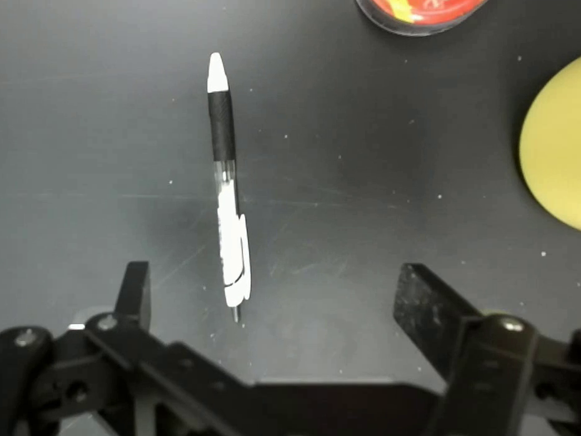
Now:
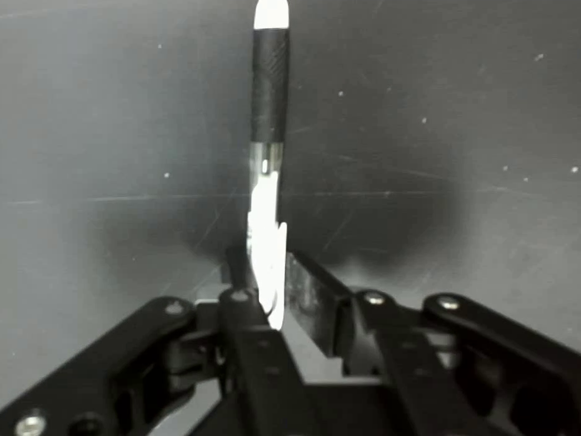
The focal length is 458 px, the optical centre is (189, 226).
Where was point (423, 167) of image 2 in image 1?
[339, 187]
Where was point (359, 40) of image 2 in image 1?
[298, 104]
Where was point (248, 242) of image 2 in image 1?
[219, 228]
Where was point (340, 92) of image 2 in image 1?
[285, 135]
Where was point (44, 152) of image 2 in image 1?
[93, 161]
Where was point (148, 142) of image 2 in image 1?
[161, 159]
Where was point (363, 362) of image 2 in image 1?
on the gripper
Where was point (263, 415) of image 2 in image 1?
on the gripper
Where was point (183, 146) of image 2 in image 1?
[184, 163]
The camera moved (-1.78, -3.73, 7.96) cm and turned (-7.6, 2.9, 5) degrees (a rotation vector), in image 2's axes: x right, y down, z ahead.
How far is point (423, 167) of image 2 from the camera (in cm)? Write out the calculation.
Match in image 1: (339, 187)
Lens distortion: small
With the camera's turn undone = (339, 187) rotated by (7.6, -2.9, -5) degrees = (310, 114)
Disparity in x = 310 - 423 = -113 px
Pixels from centre = 310 - 189 = 121 px
Depth = (focal length * move right - pixels from centre * move ahead) / disparity = (458 * (-1.78) - 121 * 7.96) / (-113) = (-815.24 - 963.16) / (-113) = -1778.4 / (-113) = 15.7 cm
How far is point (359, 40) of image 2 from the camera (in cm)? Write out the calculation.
Match in image 1: (298, 104)
Lens distortion: small
With the camera's turn undone = (298, 104) rotated by (7.6, -2.9, -5) degrees = (264, 29)
Disparity in x = 264 - 359 = -95 px
Pixels from centre = 264 - 189 = 75 px
Depth = (focal length * move right - pixels from centre * move ahead) / disparity = (458 * (-1.78) - 75 * 7.96) / (-95) = (-815.24 - 597) / (-95) = -1412.24 / (-95) = 14.9 cm
